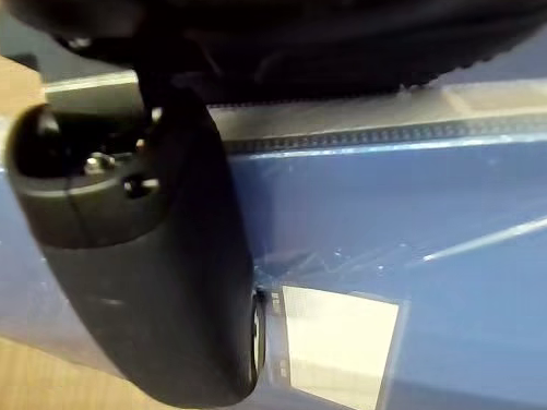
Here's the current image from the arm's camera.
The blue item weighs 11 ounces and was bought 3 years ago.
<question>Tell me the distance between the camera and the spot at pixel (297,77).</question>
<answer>6.3 centimeters</answer>
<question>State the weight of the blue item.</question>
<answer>11 ounces</answer>
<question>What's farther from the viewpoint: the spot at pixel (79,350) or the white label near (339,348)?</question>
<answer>The spot at pixel (79,350)</answer>
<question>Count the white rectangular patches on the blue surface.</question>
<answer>There is one white rectangular patch on the blue surface.</answer>
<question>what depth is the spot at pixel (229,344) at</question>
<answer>6.7 centimeters</answer>
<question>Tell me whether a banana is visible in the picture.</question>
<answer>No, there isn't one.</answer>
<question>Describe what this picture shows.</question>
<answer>A black gripper part hangs in front of a shiny blue item with a white rectangular patch, with a light wood-toned surface behind it.</answer>
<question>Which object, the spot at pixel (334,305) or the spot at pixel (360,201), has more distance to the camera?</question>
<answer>The spot at pixel (334,305)</answer>
